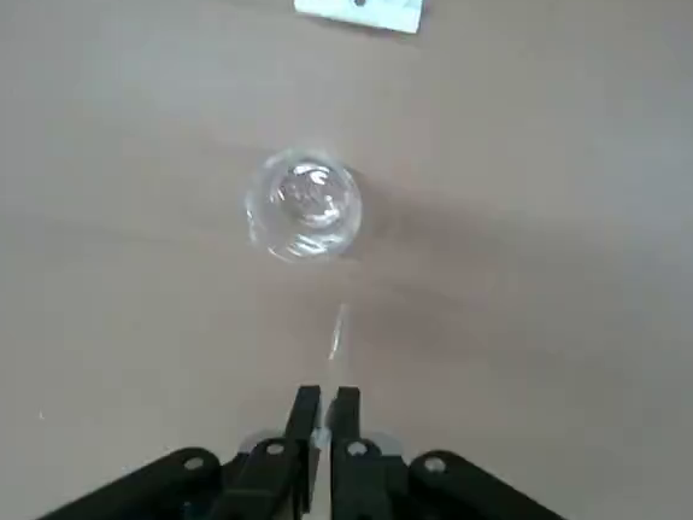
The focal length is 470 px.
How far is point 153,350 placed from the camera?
0.452 meters

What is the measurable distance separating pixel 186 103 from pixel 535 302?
0.359 meters

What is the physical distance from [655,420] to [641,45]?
356mm

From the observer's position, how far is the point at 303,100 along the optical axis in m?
0.395

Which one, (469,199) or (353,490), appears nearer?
(353,490)

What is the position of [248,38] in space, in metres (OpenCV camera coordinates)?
(-0.080, -0.183, 0.384)

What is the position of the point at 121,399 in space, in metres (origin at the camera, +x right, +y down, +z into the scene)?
(-0.223, 0.139, 0.465)

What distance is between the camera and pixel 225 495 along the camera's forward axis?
0.280 ft

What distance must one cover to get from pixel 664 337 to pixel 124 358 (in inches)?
20.53

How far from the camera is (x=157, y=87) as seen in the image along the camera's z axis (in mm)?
395

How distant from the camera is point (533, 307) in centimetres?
43.5

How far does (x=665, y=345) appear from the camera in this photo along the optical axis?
442 millimetres

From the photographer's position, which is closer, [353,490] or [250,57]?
[353,490]

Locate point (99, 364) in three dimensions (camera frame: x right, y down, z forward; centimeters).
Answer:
(-24.0, 10.2, 45.6)

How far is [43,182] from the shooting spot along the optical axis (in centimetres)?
41.5

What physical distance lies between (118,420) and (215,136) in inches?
11.74

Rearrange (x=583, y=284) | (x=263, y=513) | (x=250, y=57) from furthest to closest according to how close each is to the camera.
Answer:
(x=583, y=284), (x=250, y=57), (x=263, y=513)

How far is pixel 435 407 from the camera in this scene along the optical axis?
0.461m

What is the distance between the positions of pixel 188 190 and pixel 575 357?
39.5 centimetres

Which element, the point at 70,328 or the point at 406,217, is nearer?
the point at 406,217

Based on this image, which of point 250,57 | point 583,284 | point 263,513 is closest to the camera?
point 263,513

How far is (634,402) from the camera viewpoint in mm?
457

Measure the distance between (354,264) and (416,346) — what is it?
10.0 centimetres
